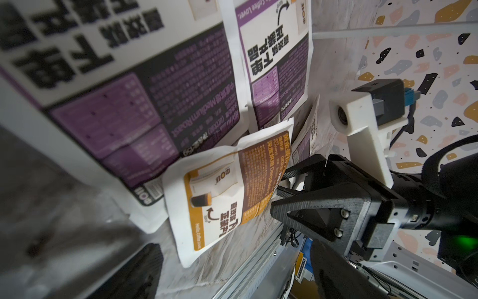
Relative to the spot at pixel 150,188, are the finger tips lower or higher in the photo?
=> Lower.
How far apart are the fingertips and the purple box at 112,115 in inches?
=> 3.4 inches.
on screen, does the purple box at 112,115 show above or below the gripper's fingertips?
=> Above.
